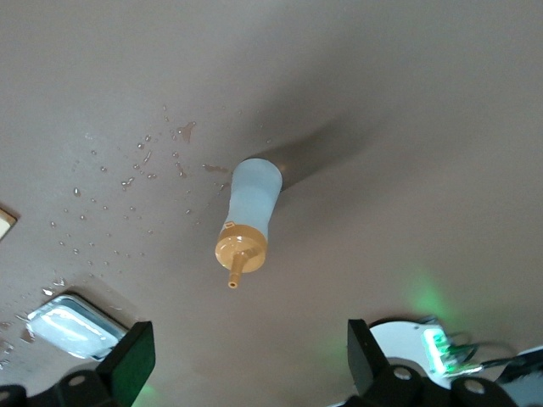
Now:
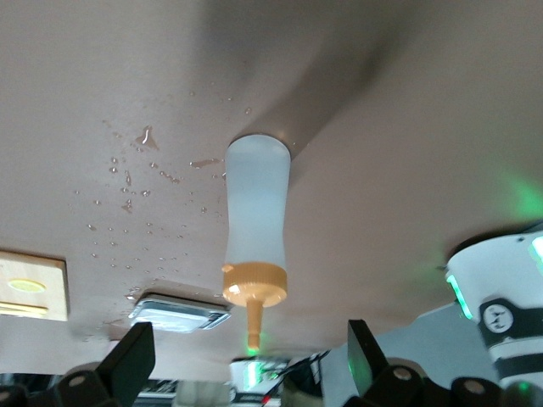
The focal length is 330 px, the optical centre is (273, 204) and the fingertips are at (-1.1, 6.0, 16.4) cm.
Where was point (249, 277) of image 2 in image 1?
[246, 234]
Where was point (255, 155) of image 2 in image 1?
[260, 173]
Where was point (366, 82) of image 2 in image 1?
[351, 153]
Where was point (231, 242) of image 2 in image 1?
[232, 214]
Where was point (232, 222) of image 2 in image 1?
[234, 203]
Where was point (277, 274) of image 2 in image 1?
[263, 241]
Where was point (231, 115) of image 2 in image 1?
[256, 139]
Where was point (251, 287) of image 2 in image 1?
[244, 242]
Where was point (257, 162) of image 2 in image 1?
[261, 177]
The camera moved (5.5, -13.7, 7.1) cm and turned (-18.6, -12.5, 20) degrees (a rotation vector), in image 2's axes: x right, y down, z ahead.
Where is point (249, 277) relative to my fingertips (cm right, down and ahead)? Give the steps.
In image 1: (246, 234)
Lens distortion: small
With the camera's turn undone = (246, 234) rotated by (18.6, 12.5, -20) degrees = (311, 122)
Parallax in y = 122 - 277 = -155 px
Pixels from centre = 122 - 204 = -82 px
Depth = (focal length * move down - pixels from centre * move ahead) / parallax = (330 * (-13.7) - (-82) * 7.1) / (-155) = (-4521 - (-582.2)) / (-155) = -3938.8 / (-155) = 25.4 cm
Right of the camera = (x - centre x) * depth / focal length = (249 - 273) * 25.4 / 330 = -1.8 cm
Down from the camera = (y - centre y) * depth / focal length = (277 - 204) * 25.4 / 330 = 5.6 cm
Offset = (right, down, depth) - fingertips = (-1.8, 5.6, 25.4) - (-1.1, 6.0, 16.4) = (-0.7, -0.4, 9.0) cm
Would closing now pinch that exact spot? no
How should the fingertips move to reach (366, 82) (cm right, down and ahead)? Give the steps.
In image 1: (351, 153)
Lens distortion: small
With the camera's turn undone = (351, 153) rotated by (18.6, 12.5, -20) degrees = (399, -19)
Parallax in y = -19 - 82 = -101 px
Pixels from centre = -19 - 204 = -223 px
Depth = (focal length * move down - pixels from centre * move ahead) / parallax = (330 * (-13.7) - (-223) * 7.1) / (-101) = (-4521 - (-1583.3)) / (-101) = -2937.7 / (-101) = 29.1 cm
Right of the camera ≈ 8.3 cm
Down from the camera ≈ -10.9 cm
Offset = (right, down, depth) - fingertips = (8.3, -10.9, 29.1) - (-1.1, 6.0, 16.4) = (9.4, -16.9, 12.7) cm
Would closing now pinch that exact spot? no
